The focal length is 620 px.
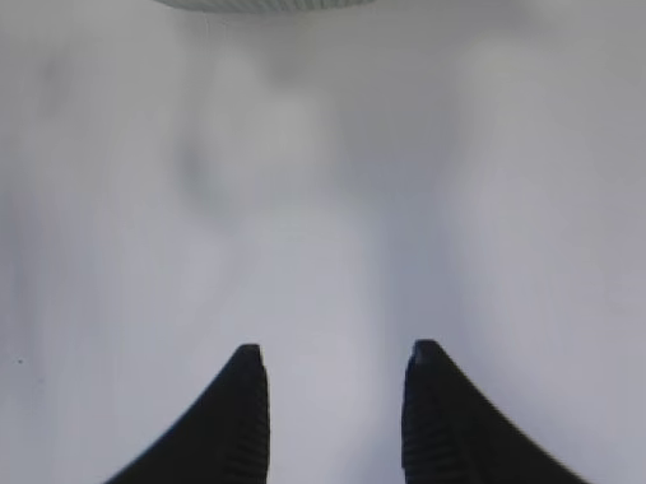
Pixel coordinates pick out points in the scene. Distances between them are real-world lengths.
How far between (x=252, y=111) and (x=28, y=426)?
209 mm

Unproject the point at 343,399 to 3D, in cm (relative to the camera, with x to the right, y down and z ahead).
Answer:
(1.1, 8.4, 33.7)

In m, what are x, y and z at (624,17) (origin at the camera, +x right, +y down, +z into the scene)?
(0.150, -0.111, 0.307)

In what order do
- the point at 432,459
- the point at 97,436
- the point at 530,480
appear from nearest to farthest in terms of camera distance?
1. the point at 530,480
2. the point at 432,459
3. the point at 97,436

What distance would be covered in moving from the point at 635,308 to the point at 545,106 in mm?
115

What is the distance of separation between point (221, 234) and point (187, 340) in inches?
2.36

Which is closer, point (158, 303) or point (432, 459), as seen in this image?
point (432, 459)

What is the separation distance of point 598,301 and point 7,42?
33.1 cm

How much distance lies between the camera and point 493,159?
31.8 cm

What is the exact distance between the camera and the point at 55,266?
0.336 meters

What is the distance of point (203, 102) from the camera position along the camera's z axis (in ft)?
1.056

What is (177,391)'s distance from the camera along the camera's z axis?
342 millimetres

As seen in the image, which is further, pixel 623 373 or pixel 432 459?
pixel 623 373

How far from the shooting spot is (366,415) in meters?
0.338

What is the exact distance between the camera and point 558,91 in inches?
12.29

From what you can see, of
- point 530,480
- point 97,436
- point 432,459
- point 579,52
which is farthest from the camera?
point 97,436

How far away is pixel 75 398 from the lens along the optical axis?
13.58 inches

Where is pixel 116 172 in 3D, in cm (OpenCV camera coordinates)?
(-10.7, -3.6, 32.8)

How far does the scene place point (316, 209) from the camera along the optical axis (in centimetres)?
32.5

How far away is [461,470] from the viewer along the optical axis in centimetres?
7.8

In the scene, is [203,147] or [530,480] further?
[203,147]

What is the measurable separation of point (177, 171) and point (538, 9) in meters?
0.200

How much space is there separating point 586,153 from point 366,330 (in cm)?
14.5
